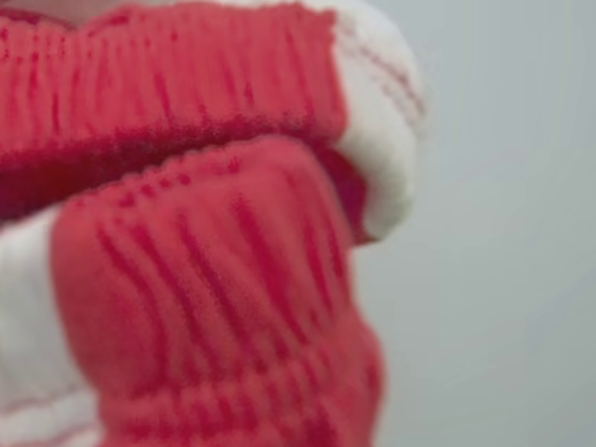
1. I'd like the distance from the camera to the spot at pixel 426,292.
52.9 cm
2. Judge whether the spot at pixel 398,275 lies more than 30 cm away from the camera.
yes
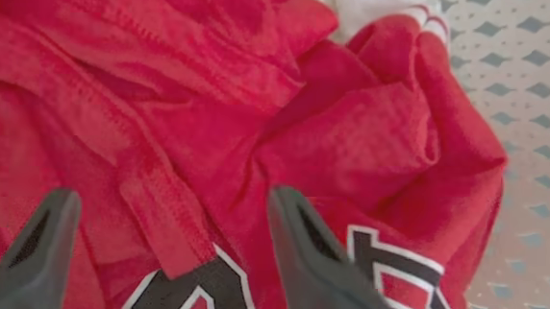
3. I'd like the distance from the camera to the spot at pixel 482,31.
18.2 cm
4. Judge whether the spot at pixel 511,94 lies more than 40 cm away from the camera.
no
